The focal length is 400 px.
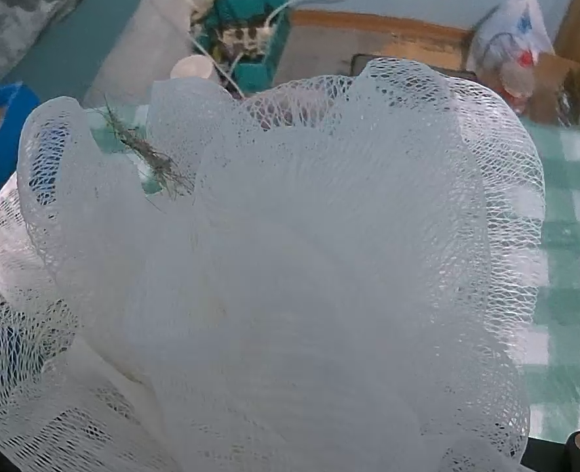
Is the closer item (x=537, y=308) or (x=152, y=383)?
(x=152, y=383)

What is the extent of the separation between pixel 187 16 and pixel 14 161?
1061 millimetres

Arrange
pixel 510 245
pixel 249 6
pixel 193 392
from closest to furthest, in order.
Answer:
pixel 193 392
pixel 510 245
pixel 249 6

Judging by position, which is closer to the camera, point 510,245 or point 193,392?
point 193,392

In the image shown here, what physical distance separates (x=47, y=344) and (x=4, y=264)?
0.81 inches

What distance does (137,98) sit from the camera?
3.253 ft

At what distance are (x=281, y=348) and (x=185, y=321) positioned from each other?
1.7 cm

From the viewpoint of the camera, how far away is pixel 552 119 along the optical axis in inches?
34.18

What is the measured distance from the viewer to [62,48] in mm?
686

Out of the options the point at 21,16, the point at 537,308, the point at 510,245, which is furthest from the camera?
the point at 21,16

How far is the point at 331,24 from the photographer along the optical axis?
1301mm

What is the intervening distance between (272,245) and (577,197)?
1.101 ft

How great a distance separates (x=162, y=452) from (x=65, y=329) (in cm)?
3.3

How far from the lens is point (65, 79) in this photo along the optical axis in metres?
0.722

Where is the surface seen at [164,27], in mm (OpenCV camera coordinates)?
(-361, -607, 1027)

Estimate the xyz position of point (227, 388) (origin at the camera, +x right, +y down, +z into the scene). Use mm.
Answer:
(-10, 24, 60)

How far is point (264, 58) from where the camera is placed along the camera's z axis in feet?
3.870

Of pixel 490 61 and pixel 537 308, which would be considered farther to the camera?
pixel 490 61

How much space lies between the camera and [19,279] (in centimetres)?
7.2

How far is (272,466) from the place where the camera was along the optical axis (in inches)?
2.16

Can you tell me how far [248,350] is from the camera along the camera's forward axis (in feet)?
0.202

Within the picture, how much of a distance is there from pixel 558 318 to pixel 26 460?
0.328m

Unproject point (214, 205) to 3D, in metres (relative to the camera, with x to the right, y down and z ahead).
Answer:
(-0.014, -0.005, 0.073)
